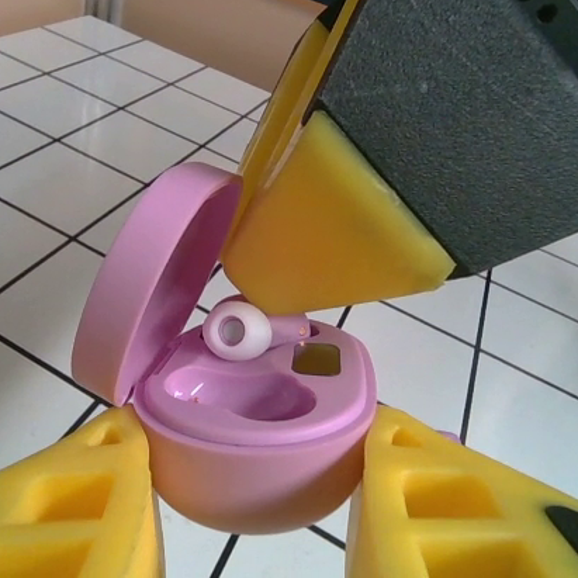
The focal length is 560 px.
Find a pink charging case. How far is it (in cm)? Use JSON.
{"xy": [258, 438], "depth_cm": 7.5}
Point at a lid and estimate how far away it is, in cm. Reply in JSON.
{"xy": [153, 274], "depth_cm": 7.9}
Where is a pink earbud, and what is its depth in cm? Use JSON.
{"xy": [238, 332], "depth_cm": 10.1}
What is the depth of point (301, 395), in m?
0.088
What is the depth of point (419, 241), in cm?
8.5
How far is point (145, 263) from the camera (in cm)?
8.0
